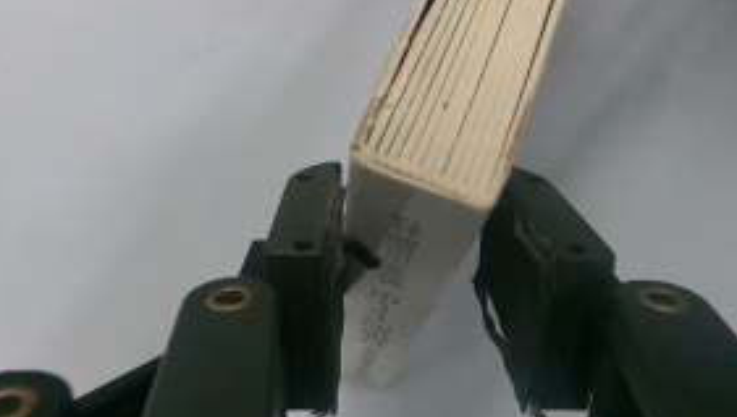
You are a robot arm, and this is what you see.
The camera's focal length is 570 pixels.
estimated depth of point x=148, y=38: 24 cm.
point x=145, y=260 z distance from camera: 19 cm.
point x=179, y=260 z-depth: 19 cm.
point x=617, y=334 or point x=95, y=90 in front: Point x=617, y=334.
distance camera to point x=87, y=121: 22 cm.
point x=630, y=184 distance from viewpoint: 21 cm.
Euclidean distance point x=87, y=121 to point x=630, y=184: 20 cm.
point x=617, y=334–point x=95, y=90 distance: 22 cm.
